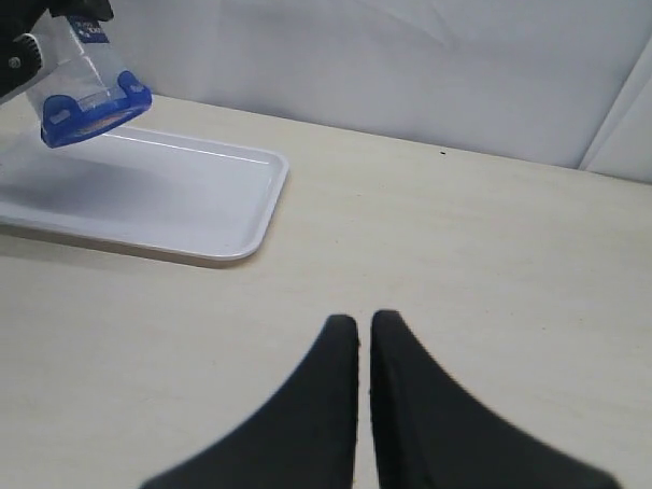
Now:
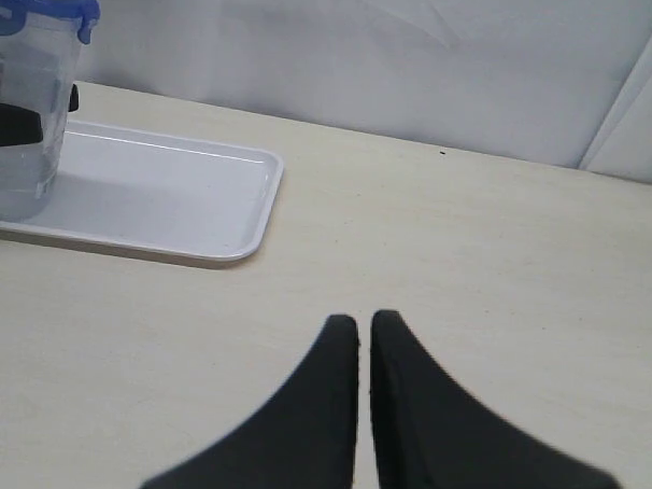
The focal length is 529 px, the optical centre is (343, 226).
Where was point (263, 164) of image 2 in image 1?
[267, 164]
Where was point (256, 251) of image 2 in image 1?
[257, 251]
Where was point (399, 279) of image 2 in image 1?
[399, 279]
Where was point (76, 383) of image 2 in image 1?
[78, 382]
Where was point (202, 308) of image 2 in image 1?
[203, 307]
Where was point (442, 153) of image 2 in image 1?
[443, 153]
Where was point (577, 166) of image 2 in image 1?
[577, 166]
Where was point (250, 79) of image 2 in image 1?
[251, 79]
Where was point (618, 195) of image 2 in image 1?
[618, 195]
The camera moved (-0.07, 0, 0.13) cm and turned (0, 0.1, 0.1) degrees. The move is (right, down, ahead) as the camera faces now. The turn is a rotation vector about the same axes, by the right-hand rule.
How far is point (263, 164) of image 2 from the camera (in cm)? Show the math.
Match in image 1: (267, 164)
Lens distortion: small
Corrected for the turn = (267, 164) rotated by (0, -0.1, -0.1) degrees = (266, 164)
Shift in x = 266 - 263 = 3 px, too small to triangulate
Depth by eye: about 57.9 cm
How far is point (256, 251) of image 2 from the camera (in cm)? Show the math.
Match in image 1: (257, 251)
Lens distortion: small
Corrected for the turn = (257, 251) rotated by (0, -0.1, -0.1) degrees = (256, 251)
Shift in x = 256 - 256 = 0 px, too small to triangulate
Depth by eye: about 45.3 cm
